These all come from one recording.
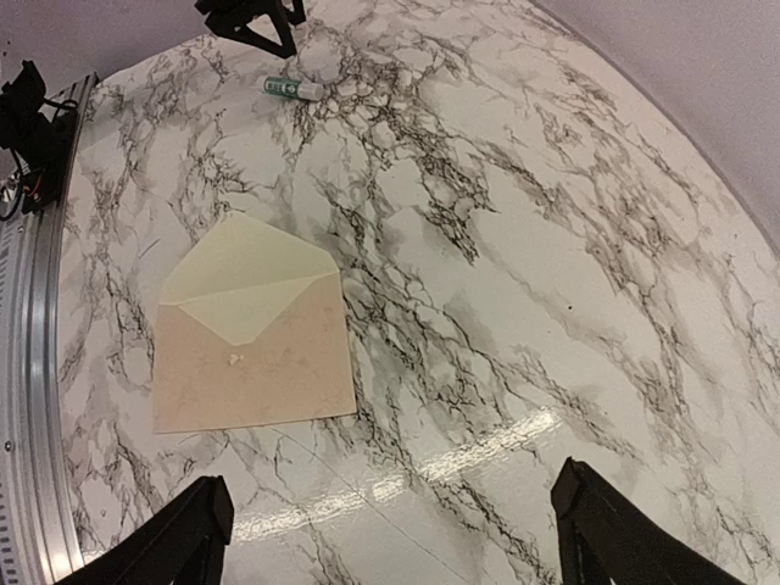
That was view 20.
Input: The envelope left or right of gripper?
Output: Left.
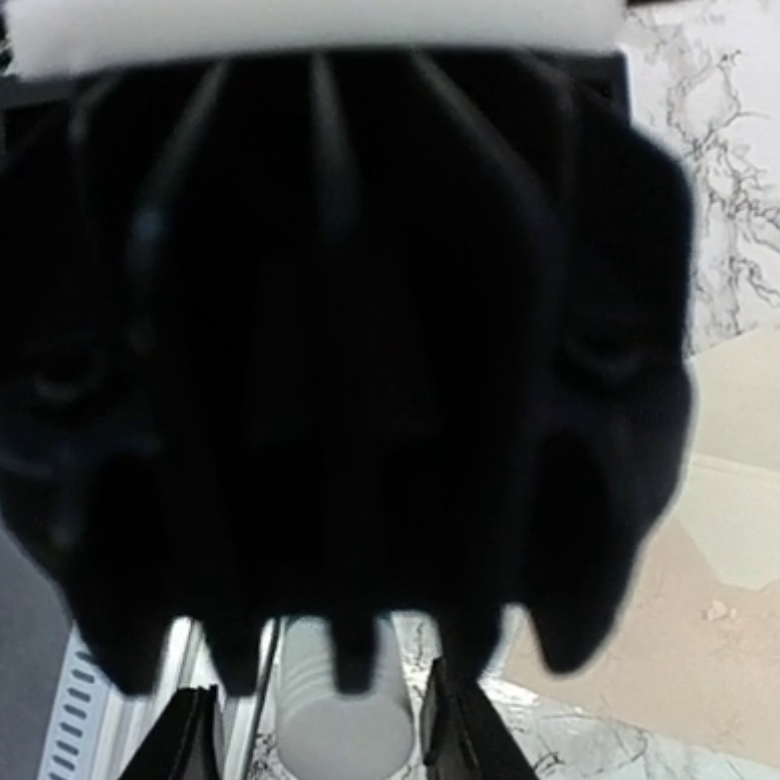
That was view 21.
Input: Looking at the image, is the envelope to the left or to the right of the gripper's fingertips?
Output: Right.
